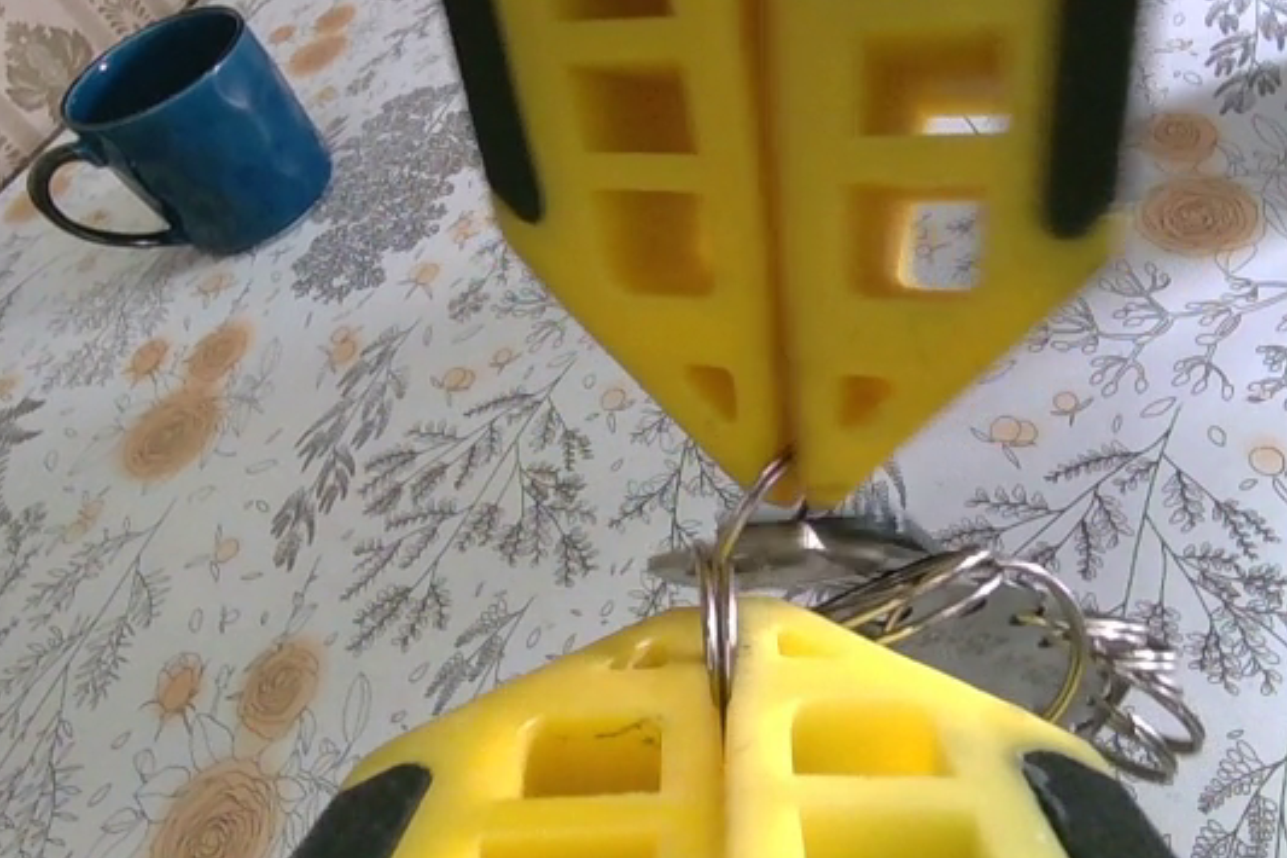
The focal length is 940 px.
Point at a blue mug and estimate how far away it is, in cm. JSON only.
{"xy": [187, 107], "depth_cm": 39.4}
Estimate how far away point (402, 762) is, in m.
0.065
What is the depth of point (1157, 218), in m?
0.320
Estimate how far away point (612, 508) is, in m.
0.303
